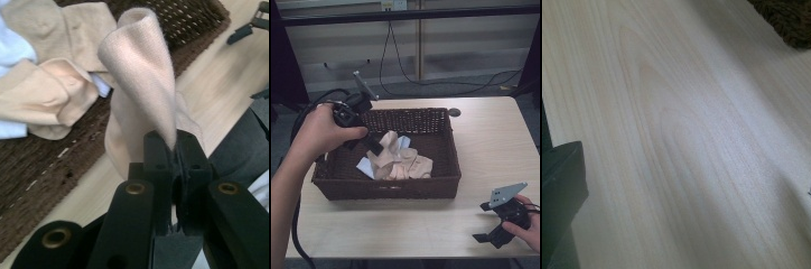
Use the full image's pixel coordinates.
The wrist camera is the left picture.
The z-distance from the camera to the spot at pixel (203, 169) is 8 centimeters.
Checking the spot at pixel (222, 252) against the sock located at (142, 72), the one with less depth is the spot at pixel (222, 252).
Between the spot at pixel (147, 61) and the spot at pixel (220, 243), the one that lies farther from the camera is the spot at pixel (147, 61).
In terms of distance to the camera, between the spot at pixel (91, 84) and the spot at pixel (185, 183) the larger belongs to the spot at pixel (91, 84).
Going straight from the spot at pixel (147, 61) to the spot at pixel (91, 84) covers 22 centimeters.
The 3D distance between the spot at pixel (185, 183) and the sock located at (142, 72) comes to 4 centimeters.
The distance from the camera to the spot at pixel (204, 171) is 8 centimeters.
